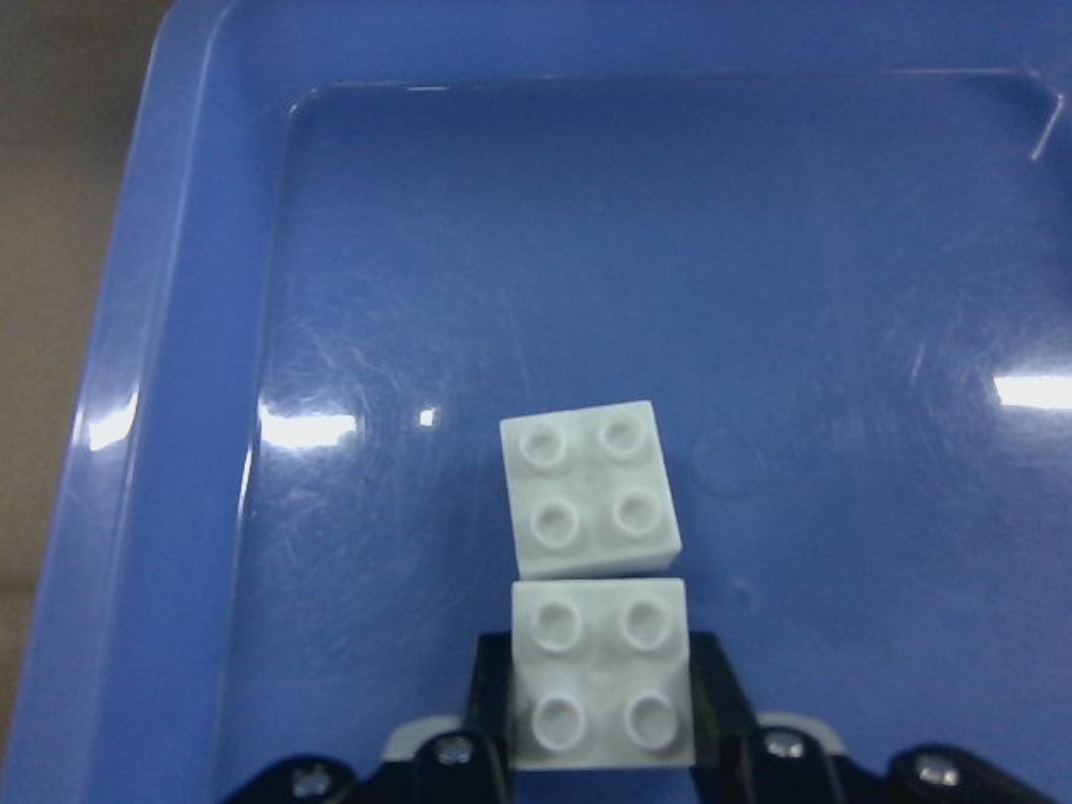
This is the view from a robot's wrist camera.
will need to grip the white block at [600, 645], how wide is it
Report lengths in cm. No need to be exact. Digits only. 3
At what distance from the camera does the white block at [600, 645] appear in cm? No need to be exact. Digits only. 14
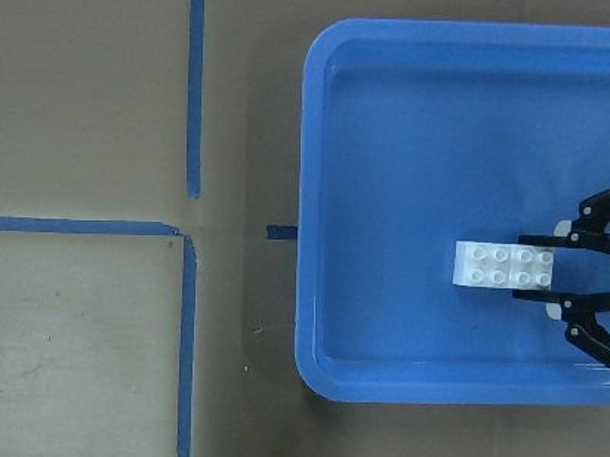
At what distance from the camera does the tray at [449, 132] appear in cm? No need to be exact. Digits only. 50
